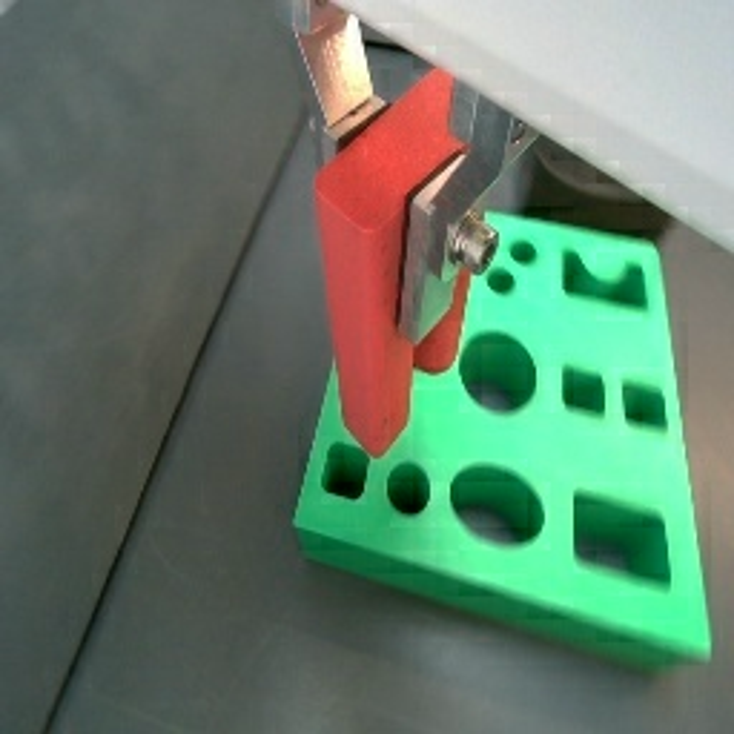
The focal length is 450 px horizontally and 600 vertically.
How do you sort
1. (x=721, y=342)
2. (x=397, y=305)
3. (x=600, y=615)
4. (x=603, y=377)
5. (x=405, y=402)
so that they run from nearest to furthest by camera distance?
(x=397, y=305), (x=405, y=402), (x=600, y=615), (x=603, y=377), (x=721, y=342)

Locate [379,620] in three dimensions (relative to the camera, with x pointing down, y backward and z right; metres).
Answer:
(0.122, -0.290, 0.014)

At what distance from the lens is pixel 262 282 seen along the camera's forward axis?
16.38 inches

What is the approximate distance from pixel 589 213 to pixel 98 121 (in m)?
0.403

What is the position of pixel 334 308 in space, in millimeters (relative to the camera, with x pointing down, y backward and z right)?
(-15, -150, -8)

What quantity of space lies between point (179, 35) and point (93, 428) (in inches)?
10.96

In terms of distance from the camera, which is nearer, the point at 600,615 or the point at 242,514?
the point at 600,615

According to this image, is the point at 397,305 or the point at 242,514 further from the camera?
the point at 242,514

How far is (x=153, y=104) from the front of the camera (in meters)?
0.377

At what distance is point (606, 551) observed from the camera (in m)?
0.297

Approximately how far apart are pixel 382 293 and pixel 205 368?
28.1cm

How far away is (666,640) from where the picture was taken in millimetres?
236

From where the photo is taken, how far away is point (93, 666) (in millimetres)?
283

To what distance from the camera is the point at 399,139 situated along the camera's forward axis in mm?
126

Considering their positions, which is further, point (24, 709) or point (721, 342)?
point (721, 342)

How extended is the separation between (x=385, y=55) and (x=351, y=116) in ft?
1.669

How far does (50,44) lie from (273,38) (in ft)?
0.793

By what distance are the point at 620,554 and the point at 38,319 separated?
0.402 m

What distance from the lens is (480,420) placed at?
293 mm

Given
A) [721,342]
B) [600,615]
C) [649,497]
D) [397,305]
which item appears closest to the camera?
[397,305]

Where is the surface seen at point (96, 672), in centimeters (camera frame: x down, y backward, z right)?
(14.4, -28.2, -16.6)

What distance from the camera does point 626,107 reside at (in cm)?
6.3

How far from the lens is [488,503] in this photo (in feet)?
1.017
